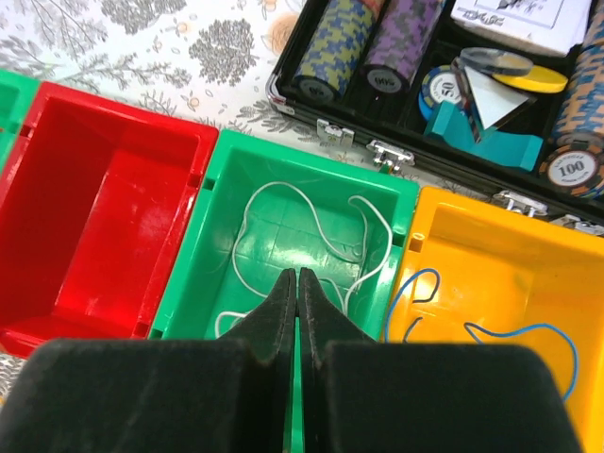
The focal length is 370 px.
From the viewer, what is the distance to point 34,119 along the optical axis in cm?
22.6

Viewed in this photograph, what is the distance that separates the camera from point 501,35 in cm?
27.7

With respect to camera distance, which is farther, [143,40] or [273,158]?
[143,40]

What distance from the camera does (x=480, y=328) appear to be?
0.879ft

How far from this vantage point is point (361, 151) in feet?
0.962

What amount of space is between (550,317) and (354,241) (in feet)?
0.451

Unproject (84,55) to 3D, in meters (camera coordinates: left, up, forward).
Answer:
(0.191, 0.154, 0.321)

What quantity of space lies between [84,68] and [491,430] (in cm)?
38.8

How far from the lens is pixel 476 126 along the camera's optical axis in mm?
262

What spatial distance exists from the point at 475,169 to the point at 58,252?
306 millimetres

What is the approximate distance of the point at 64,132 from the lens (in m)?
0.246

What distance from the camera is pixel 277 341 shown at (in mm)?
78

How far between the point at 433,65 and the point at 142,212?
0.847 ft

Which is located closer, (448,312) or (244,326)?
(244,326)

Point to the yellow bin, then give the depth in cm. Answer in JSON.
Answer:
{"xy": [491, 236], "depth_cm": 23.1}

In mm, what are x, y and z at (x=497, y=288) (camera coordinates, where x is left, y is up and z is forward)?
(-145, -43, 272)

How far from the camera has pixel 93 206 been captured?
294mm

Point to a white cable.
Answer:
(321, 231)

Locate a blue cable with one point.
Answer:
(510, 334)
